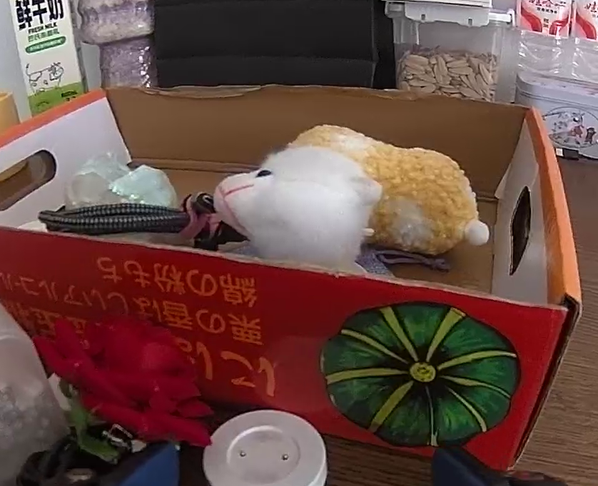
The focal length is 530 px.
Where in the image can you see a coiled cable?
[115,217]

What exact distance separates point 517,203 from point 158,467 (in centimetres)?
22.2

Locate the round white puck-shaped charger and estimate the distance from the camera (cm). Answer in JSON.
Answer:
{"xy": [267, 467], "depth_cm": 15.8}

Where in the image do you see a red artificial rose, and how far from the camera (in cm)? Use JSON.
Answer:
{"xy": [136, 379], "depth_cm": 14.3}

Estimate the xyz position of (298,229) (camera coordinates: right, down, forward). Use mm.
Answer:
(0, -5, 198)

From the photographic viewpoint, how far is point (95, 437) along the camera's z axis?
13.7cm

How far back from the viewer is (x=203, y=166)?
40.6 centimetres

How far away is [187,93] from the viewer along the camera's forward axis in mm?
383

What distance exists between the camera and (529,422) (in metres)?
0.146

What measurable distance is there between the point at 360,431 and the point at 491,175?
0.224 metres

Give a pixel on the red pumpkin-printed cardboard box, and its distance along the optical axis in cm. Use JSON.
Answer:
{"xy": [420, 373], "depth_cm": 14.7}

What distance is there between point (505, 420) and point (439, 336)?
0.038m

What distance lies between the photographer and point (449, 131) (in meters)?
0.330

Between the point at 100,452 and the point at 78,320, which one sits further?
the point at 78,320

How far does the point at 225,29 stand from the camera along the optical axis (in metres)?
0.539

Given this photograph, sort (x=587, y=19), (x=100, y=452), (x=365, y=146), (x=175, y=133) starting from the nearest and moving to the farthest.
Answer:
(x=100, y=452) → (x=365, y=146) → (x=175, y=133) → (x=587, y=19)

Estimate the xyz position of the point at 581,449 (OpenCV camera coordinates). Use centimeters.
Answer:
(10.4, 7.3, 16.4)

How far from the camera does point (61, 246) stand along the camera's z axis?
0.561ft

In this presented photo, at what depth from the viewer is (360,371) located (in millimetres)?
155

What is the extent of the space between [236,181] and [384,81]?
0.360m

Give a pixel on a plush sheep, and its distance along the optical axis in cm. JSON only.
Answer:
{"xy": [350, 195], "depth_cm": 20.3}

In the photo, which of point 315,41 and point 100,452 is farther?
point 315,41
